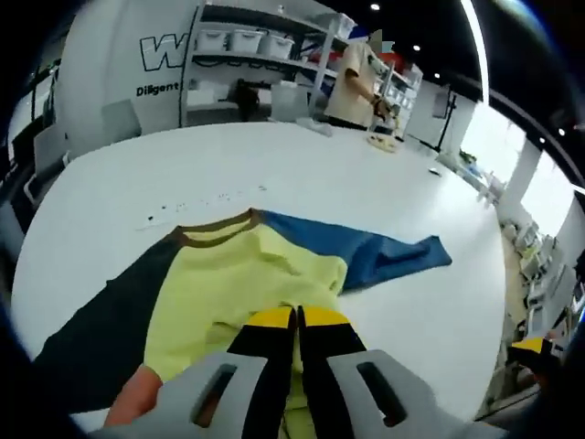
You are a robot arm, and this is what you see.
[request] If you measured from the camera, how much farther would pixel (451, 138) be than pixel (337, 265)? Use cm.
[reply] 310 centimetres.
[request] If you measured from the camera, how much farther would the brown collar located at (214, 228) be than the yellow cloth located at (248, 283)? Use cm.
[reply] 7 centimetres.
[request] If you measured from the camera, how much farther would pixel (286, 196) be than pixel (343, 274)? Use cm.
[reply] 15 centimetres.
[request] Checking: how far is pixel (396, 327) from my camera right now? Use cm.
[reply] 20 centimetres.
[request] Distance of pixel (148, 282) from the lens? Use cm.
[reply] 18 centimetres.
[request] What's the distance from my viewpoint to pixel (310, 266)? Use cm.
[reply] 23 centimetres.
